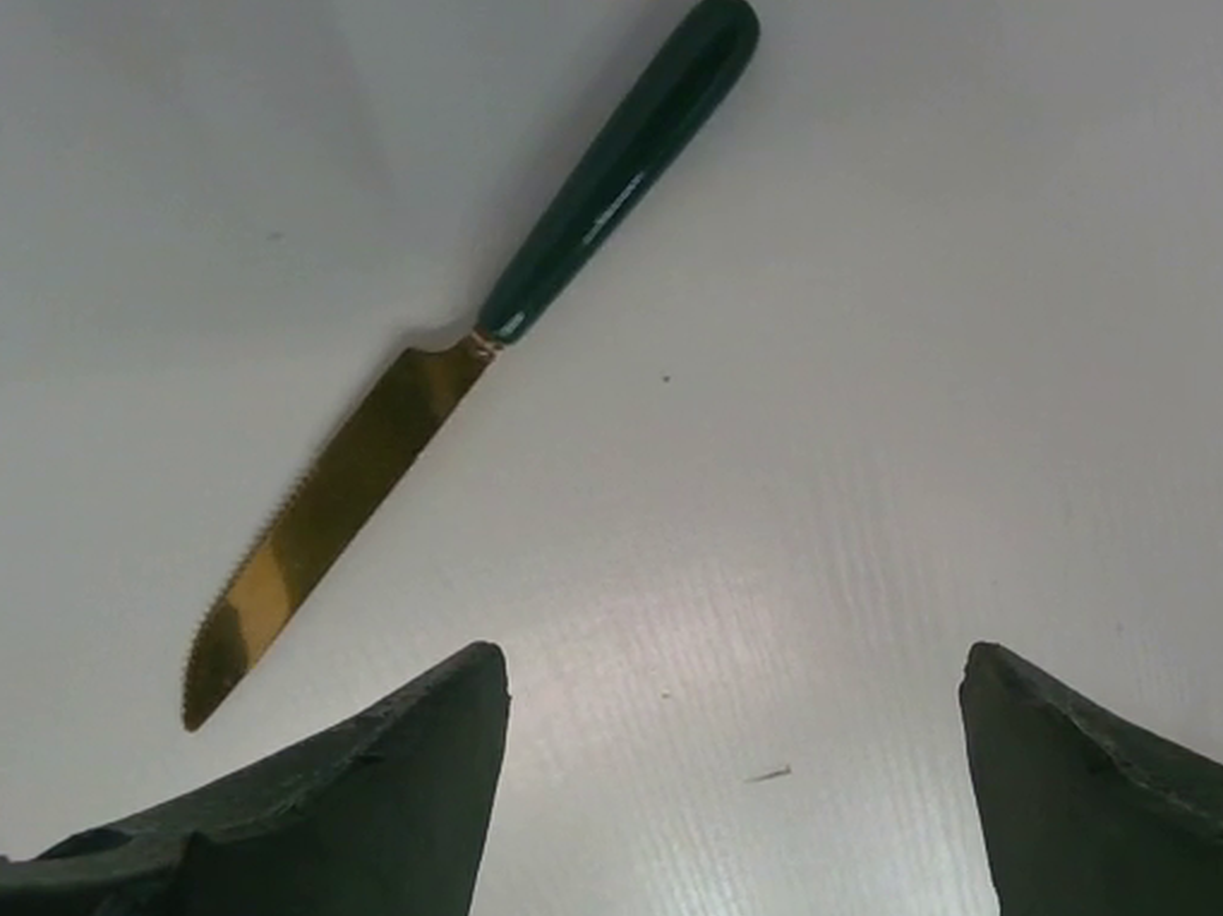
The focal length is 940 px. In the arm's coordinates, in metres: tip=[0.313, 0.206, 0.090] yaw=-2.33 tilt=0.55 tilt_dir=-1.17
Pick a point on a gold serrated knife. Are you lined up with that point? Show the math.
Gold serrated knife: pixel (713, 44)
Spot straight below the gripper: (651, 498)
Gap right in the picture: about 0.015 m
Gap up in the picture: about 0.095 m
Picture right, in the arm's axes = (cos(yaw), sin(yaw)) = (cos(-2.33), sin(-2.33)) = (-0.688, -0.725)
Picture up, in the arm's axes = (-sin(yaw), cos(yaw)) = (0.725, -0.688)
Move = gap right * picture right + gap up * picture up = 0.015 * (-0.688, -0.725) + 0.095 * (0.725, -0.688) = (0.059, -0.076) m
Goal = tip + move = (0.313, 0.206) + (0.059, -0.076) = (0.372, 0.130) m
Distance to move = sqrt(0.059^2 + (-0.076)^2) = 0.096 m
Lined up (within 0.02 m)? 0.096 >= 0.02, so no
